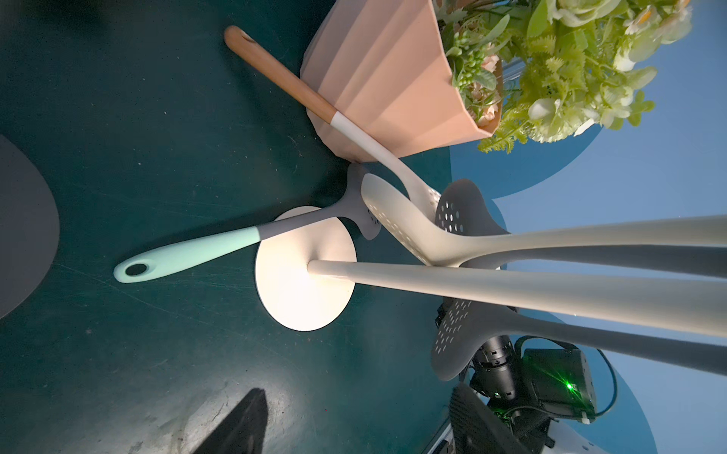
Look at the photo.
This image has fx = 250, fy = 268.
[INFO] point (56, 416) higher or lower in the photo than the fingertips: Lower
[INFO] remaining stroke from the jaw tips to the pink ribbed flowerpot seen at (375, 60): 0.199 m
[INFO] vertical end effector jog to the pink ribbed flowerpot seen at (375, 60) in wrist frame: Up: 0.123 m
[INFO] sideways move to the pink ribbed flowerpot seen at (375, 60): Right: 0.014 m
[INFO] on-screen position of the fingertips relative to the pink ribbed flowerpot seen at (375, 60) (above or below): Below
